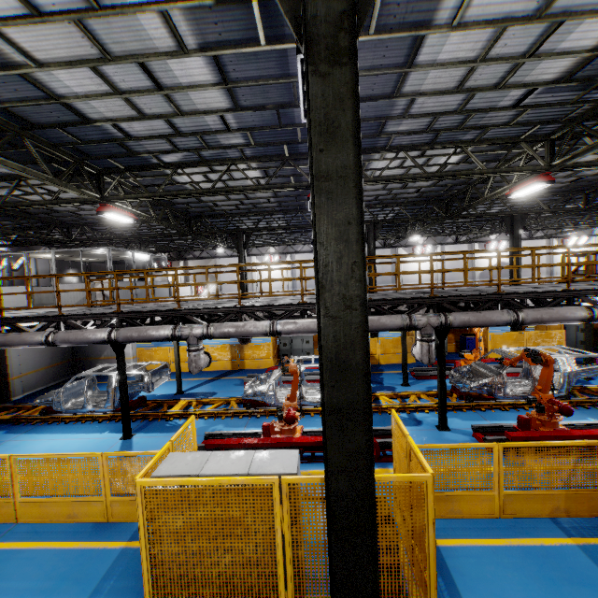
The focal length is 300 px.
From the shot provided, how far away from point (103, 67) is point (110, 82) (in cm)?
39

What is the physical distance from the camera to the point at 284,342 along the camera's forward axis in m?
18.4

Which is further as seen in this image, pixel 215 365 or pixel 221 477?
pixel 215 365

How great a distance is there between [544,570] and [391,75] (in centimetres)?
954

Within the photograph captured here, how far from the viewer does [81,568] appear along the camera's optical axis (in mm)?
5289

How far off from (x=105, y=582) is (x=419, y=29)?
35.7ft

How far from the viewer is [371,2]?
8.43ft

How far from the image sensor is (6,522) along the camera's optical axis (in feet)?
21.1

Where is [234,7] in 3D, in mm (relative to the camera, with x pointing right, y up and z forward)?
(-1000, 4562, 4672)

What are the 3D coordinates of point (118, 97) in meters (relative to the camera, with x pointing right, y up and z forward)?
(-3.98, 4.44, 6.59)

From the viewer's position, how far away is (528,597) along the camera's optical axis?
4.43 m

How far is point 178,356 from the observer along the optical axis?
13.7 m

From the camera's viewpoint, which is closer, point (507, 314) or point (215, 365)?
point (507, 314)

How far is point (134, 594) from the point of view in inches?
188

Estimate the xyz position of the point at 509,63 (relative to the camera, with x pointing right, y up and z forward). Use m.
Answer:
(4.34, 4.86, 6.16)

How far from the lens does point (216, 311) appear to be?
952 cm

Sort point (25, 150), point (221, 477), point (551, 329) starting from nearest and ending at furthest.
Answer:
point (221, 477) < point (25, 150) < point (551, 329)

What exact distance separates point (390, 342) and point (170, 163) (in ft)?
44.4

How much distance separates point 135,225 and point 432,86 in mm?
18956

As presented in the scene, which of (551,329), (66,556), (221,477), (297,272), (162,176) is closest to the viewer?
(221,477)

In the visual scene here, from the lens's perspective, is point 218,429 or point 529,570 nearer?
point 529,570

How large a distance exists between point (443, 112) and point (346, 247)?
791 centimetres

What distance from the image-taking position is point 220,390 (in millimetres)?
14023
